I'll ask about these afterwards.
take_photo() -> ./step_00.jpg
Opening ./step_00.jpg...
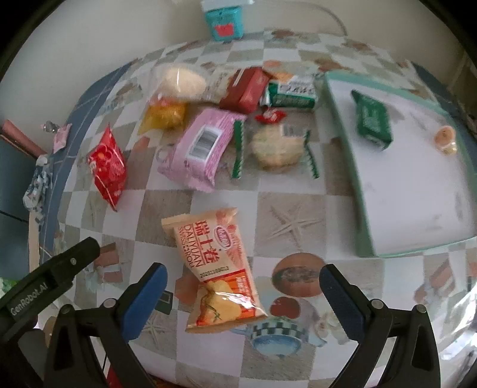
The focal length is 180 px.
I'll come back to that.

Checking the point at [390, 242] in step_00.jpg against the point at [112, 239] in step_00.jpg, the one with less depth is the point at [390, 242] in step_00.jpg.
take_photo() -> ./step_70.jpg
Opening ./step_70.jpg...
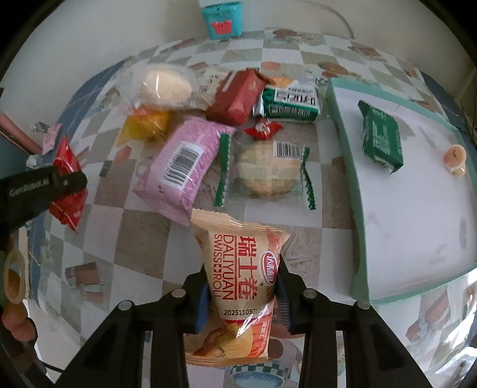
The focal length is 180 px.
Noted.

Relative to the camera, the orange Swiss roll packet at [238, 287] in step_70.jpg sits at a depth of 8.7 cm.
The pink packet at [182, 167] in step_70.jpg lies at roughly 12.8 cm from the camera.
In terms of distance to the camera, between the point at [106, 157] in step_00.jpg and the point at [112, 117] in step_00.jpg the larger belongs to the point at [112, 117] in step_00.jpg.
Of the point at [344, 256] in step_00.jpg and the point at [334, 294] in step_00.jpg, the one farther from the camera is the point at [344, 256] in step_00.jpg.
